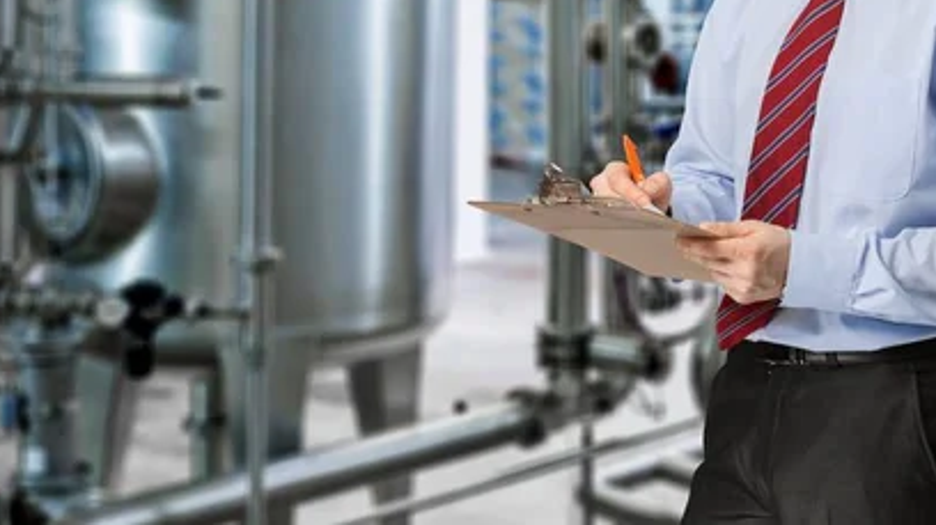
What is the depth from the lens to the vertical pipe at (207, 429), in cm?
199.2
